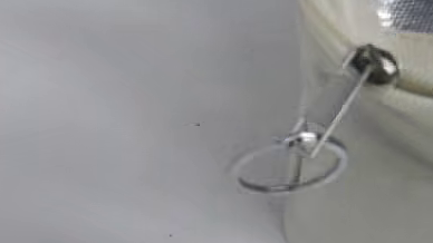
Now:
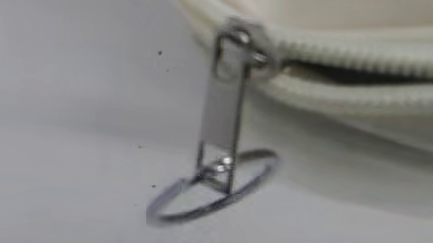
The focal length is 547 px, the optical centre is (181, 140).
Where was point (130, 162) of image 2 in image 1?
[148, 206]
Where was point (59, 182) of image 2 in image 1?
[77, 208]
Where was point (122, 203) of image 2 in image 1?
[133, 240]
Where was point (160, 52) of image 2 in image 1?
[196, 123]
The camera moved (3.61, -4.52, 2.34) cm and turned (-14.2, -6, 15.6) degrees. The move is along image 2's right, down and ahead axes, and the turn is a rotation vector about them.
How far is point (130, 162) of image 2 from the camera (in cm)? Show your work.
Match in image 1: (148, 206)
Lens distortion: small
Corrected for the turn = (148, 206) rotated by (14.2, 6, -15.6) degrees = (205, 70)
Shift in y = 70 - 162 = -92 px
Pixels from centre = 70 - 140 = -70 px
Depth = (focal length * move down - pixels from centre * move ahead) / shift = (547 * (-4.52) - (-70) * 2.34) / (-92) = (-2472.44 - (-163.8)) / (-92) = -2308.64 / (-92) = 25.1 cm
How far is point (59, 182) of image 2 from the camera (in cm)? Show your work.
Match in image 1: (77, 208)
Lens distortion: small
Corrected for the turn = (77, 208) rotated by (14.2, 6, -15.6) degrees = (139, 91)
Shift in y = 91 - 182 = -91 px
Pixels from centre = 91 - 140 = -49 px
Depth = (focal length * move down - pixels from centre * move ahead) / shift = (547 * (-4.52) - (-49) * 2.34) / (-91) = (-2472.44 - (-114.66)) / (-91) = -2357.78 / (-91) = 25.9 cm
